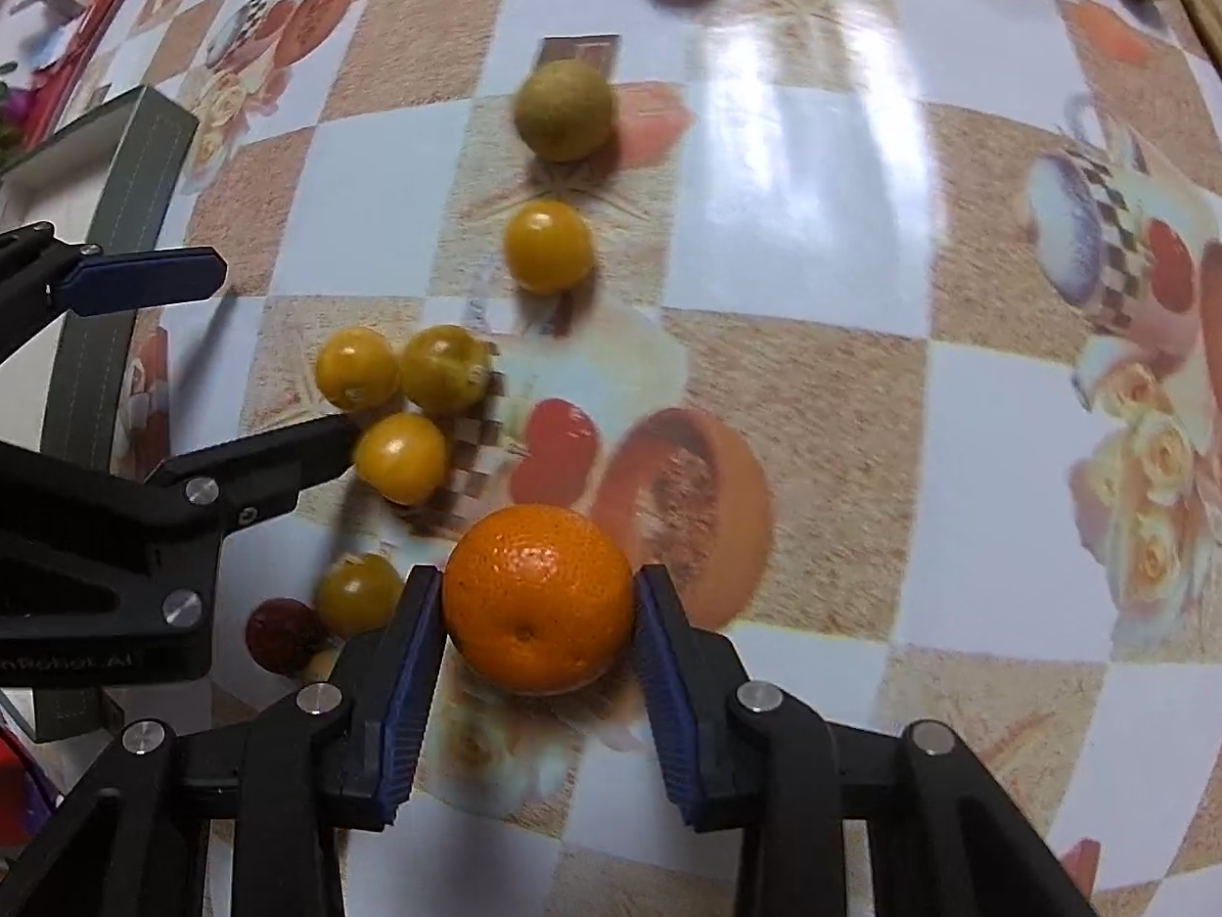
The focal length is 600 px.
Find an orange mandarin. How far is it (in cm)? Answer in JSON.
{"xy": [538, 596], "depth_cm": 10.3}
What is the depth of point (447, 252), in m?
0.159
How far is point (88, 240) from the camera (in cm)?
18.3
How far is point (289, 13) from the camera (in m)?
0.212
